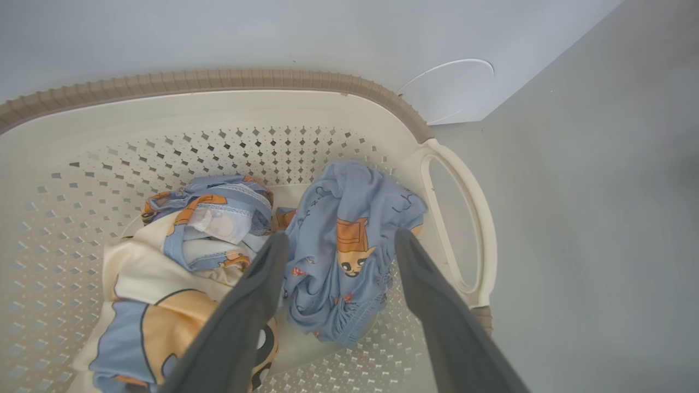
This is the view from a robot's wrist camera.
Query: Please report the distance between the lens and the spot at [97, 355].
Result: Around 0.119 metres.
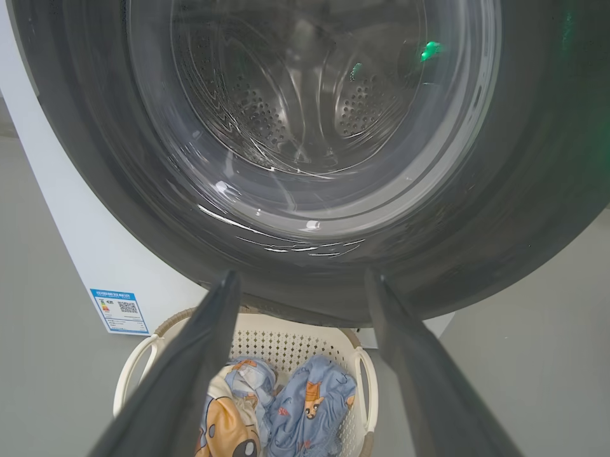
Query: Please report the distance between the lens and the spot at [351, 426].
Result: Around 0.354 metres.
